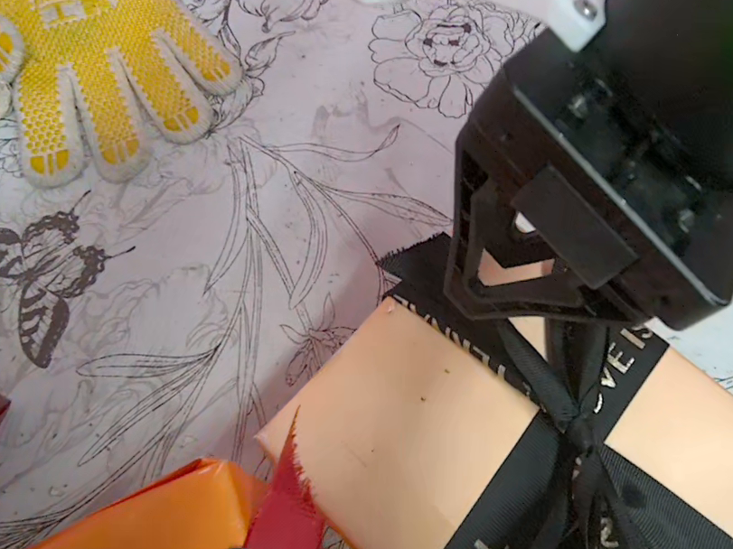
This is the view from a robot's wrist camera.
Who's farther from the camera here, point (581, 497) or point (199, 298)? point (199, 298)
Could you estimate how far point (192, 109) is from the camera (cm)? 37.7 centimetres
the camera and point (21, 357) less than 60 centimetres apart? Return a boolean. true
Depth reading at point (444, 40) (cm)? 39.4 centimetres
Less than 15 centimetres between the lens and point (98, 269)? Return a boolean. false
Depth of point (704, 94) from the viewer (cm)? 11.8 centimetres
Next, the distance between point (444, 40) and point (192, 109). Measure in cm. 15.9 centimetres
